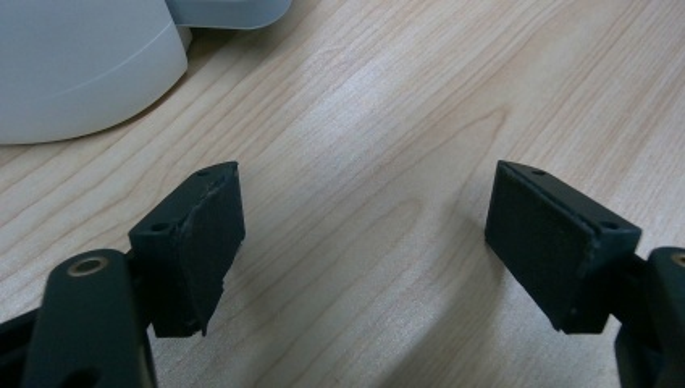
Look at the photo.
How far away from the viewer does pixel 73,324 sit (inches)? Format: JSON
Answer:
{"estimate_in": 2.0}
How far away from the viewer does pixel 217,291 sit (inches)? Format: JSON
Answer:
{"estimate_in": 3.1}
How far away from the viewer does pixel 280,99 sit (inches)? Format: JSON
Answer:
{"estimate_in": 5.0}
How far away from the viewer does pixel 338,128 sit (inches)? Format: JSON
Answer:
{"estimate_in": 4.8}
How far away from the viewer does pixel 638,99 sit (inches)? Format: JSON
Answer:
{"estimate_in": 5.0}
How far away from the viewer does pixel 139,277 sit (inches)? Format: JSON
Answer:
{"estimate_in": 2.6}
